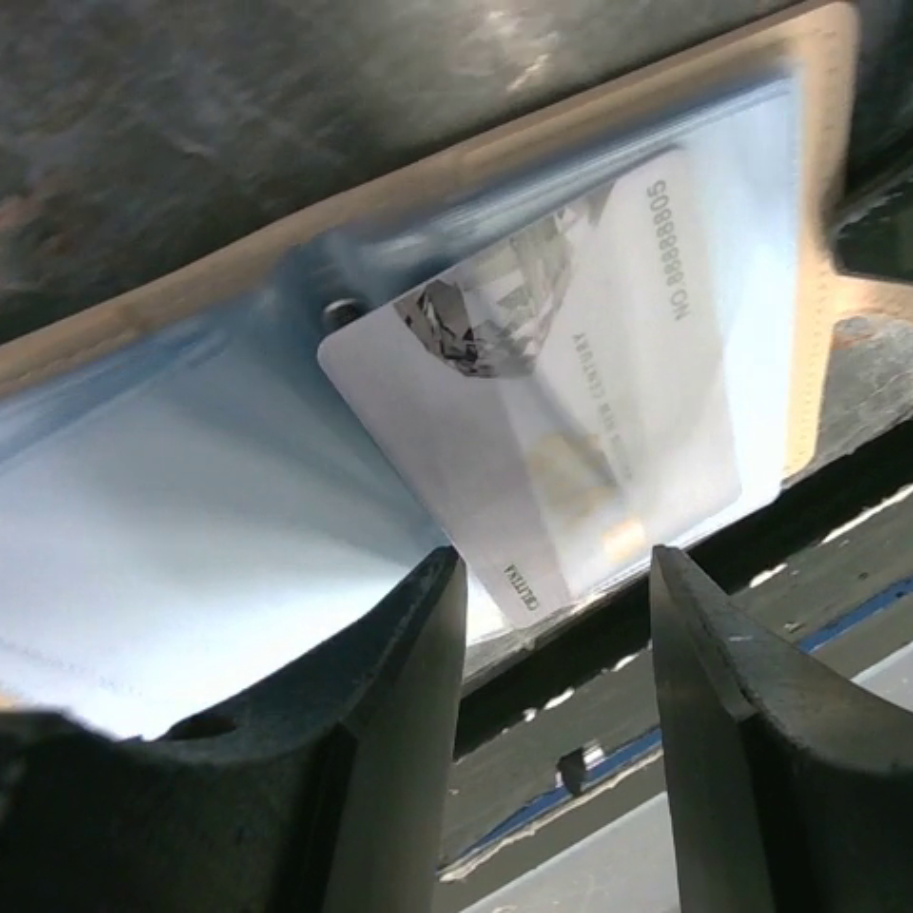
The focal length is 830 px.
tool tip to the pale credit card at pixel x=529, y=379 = 0.039 m
